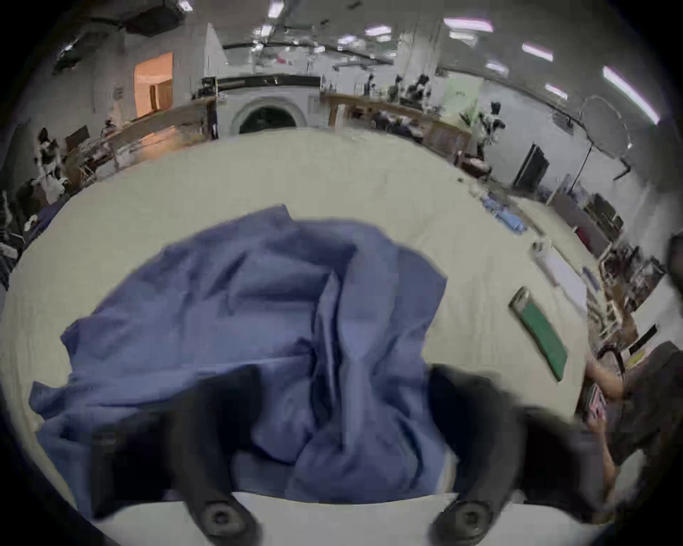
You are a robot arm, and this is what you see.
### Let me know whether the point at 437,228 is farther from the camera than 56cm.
no

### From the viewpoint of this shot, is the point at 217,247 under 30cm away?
yes

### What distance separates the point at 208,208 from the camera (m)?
approximately 0.261m

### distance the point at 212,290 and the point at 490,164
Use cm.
approximately 440.0cm

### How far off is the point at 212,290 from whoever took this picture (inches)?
approximately 6.4in

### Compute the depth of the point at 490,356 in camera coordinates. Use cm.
approximately 18.0cm

